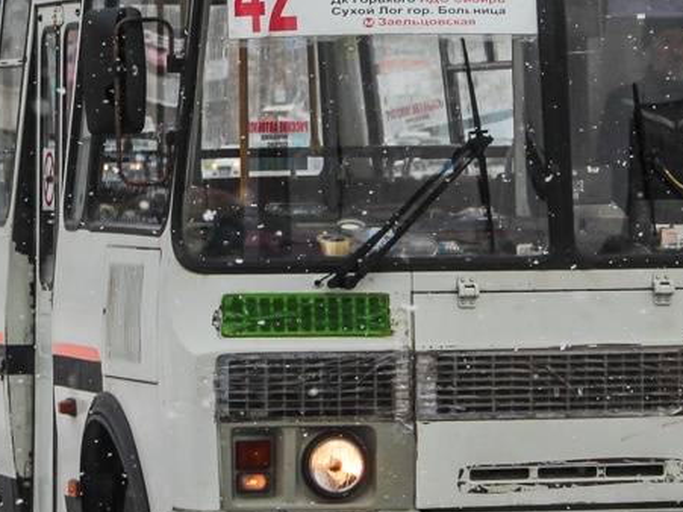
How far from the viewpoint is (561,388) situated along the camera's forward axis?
23.8 feet

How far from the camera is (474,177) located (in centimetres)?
731

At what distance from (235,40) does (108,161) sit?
865 mm

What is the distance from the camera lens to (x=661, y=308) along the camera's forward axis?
733cm

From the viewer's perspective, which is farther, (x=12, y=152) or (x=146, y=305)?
(x=12, y=152)

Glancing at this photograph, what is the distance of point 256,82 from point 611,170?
104 centimetres

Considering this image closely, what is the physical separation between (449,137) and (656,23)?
731 millimetres

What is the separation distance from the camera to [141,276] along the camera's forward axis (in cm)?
759

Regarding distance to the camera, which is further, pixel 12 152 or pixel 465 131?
pixel 12 152

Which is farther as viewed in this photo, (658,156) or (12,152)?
(12,152)

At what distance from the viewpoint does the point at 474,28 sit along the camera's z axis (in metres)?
7.39

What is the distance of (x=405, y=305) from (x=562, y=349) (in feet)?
1.52

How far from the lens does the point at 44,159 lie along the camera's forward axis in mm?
8835

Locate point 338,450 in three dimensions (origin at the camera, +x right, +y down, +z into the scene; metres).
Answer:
(-0.01, 0.54, 7.19)

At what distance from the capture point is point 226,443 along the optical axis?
23.5 ft

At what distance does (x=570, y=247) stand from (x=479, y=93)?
0.51 m

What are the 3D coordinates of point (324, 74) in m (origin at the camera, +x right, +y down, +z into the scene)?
(-0.05, -0.51, 7.32)

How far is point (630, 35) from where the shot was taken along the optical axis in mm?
7466

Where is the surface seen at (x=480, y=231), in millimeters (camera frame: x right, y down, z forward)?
(395, -71, 7298)

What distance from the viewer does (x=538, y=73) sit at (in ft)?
24.2

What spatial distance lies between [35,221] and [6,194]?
1.00 ft
